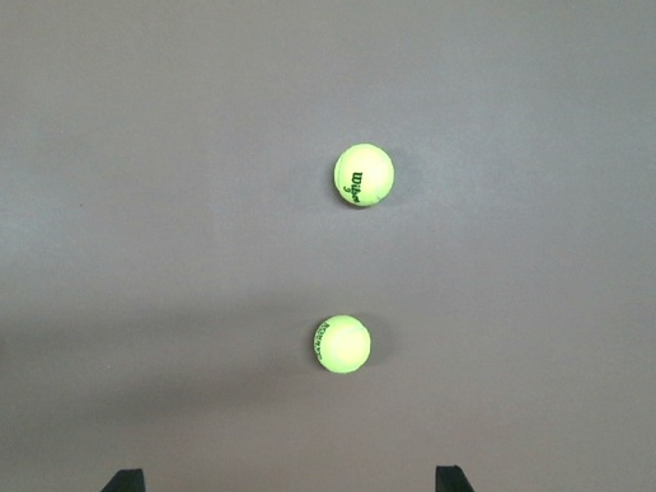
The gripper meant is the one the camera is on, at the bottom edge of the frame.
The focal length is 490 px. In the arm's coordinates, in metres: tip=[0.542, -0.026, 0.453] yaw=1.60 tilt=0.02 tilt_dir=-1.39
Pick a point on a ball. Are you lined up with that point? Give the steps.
Ball: pixel (364, 168)
Where the gripper would land: (319, 301)
Error right in the picture ≈ 0.051 m
Error up in the picture ≈ 0.153 m
Picture right, in the arm's axes = (cos(yaw), sin(yaw)) = (cos(1.60), sin(1.60)) = (-0.029, 1.000)
Picture up, in the arm's axes = (-sin(yaw), cos(yaw)) = (-1.000, -0.029)
Move = error right × picture right + error up × picture up = 0.051 × (-0.029, 1.000) + 0.153 × (-1.000, -0.029) = (-0.154, 0.047) m
Target = tip + move = (0.542, -0.026) + (-0.154, 0.047) = (0.388, 0.021) m
Length of the move = √((-0.154)² + 0.047²) = 0.161 m
Lined up (within 0.02 m)? 0.161 ≥ 0.02, so no
